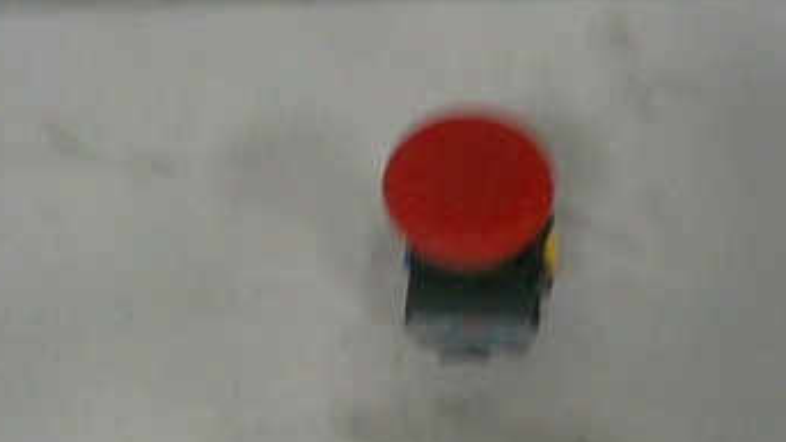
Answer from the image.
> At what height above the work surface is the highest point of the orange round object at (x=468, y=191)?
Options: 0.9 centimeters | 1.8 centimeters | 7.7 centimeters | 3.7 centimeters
7.7 centimeters
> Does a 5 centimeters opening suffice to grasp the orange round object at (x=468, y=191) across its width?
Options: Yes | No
Yes
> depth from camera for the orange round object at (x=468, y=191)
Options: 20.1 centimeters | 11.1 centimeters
20.1 centimeters
